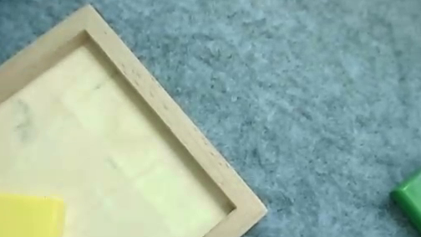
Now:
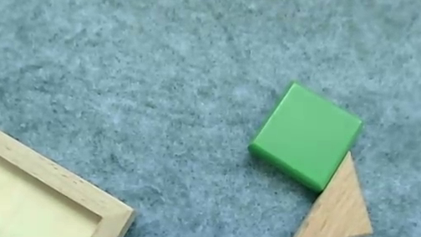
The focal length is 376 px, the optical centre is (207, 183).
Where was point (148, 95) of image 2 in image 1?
[306, 105]
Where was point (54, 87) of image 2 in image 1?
[219, 63]
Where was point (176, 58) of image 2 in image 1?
[345, 78]
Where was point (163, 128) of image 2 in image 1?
[311, 142]
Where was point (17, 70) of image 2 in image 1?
[188, 34]
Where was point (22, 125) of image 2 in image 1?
[178, 88]
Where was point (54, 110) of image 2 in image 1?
[212, 86]
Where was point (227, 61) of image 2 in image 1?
[393, 100]
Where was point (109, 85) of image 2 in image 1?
[271, 81]
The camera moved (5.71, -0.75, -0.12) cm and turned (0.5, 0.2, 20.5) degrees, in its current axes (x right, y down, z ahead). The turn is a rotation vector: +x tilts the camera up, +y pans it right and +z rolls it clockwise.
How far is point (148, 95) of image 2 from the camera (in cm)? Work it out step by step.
Same point in image 1: (306, 105)
Lens distortion: small
Corrected for the turn = (306, 105) rotated by (-0.5, -0.2, -20.5) degrees = (272, 79)
Shift in x = 272 - 148 = 124 px
Pixels from centre = 272 - 207 = 65 px
Depth = (focal length * move right - pixels from centre * move ahead) / shift = (376 * 5.71 - 65 * (-0.12)) / 124 = (2146.96 - (-7.8)) / 124 = 2154.76 / 124 = 17.4 cm
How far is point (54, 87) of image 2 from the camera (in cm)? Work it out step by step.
Same point in image 1: (219, 63)
Lens distortion: small
Corrected for the turn = (219, 63) rotated by (-0.5, -0.2, -20.5) degrees = (176, 70)
Shift in x = 176 - 54 = 122 px
Pixels from centre = 176 - 207 = -31 px
Depth = (focal length * move right - pixels from centre * move ahead) / shift = (376 * 5.71 - (-31) * (-0.12)) / 122 = (2146.96 - 3.72) / 122 = 2143.24 / 122 = 17.6 cm
